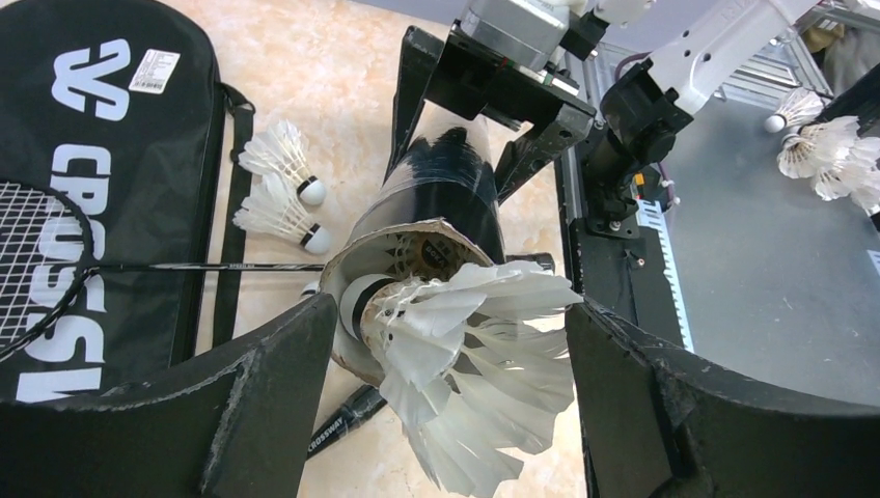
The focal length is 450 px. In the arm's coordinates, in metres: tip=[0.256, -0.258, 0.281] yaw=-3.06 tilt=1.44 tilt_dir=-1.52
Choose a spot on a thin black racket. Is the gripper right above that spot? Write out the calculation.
Thin black racket: pixel (47, 239)
Where the gripper would land: (447, 307)
Gap right in the image ≈ -0.294 m
Gap up in the image ≈ 0.141 m
Image right, in the arm's axes = (cos(yaw), sin(yaw)) = (cos(-3.06), sin(-3.06)) = (-0.997, -0.082)
Image up, in the arm's axes = (-sin(yaw), cos(yaw)) = (0.082, -0.997)
Move = gap right * image right + gap up * image up = -0.294 * (-0.997, -0.082) + 0.141 * (0.082, -0.997) = (0.305, -0.116) m
Goal = tip + move = (0.256, -0.258) + (0.305, -0.116) = (0.561, -0.374) m
Length of the move = sqrt(0.305^2 + (-0.116)^2) = 0.326 m
Lined up (within 0.02 m)? 0.326 >= 0.02, so no
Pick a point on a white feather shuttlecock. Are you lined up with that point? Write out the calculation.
White feather shuttlecock: pixel (273, 215)
Where the gripper would land: (447, 307)
Gap right in the image ≈ -0.121 m
Gap up in the image ≈ 0.182 m
Image right, in the arm's axes = (cos(yaw), sin(yaw)) = (cos(-3.06), sin(-3.06)) = (-0.997, -0.082)
Image up, in the arm's axes = (-sin(yaw), cos(yaw)) = (0.082, -0.997)
Move = gap right * image right + gap up * image up = -0.121 * (-0.997, -0.082) + 0.182 * (0.082, -0.997) = (0.136, -0.172) m
Goal = tip + move = (0.256, -0.258) + (0.136, -0.172) = (0.392, -0.430) m
Length of the move = sqrt(0.136^2 + (-0.172)^2) = 0.219 m
Lined up (within 0.02 m)? 0.219 >= 0.02, so no
